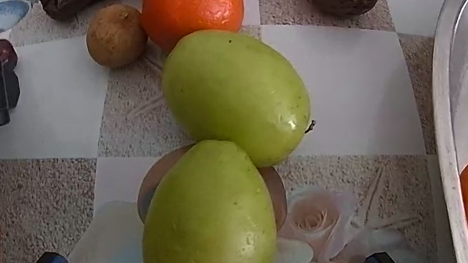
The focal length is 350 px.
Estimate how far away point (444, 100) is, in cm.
9.6
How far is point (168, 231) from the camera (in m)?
0.088
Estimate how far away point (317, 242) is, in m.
0.118
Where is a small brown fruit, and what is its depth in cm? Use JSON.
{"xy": [116, 38], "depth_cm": 12.5}
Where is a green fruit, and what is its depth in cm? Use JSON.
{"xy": [209, 233], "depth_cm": 8.4}
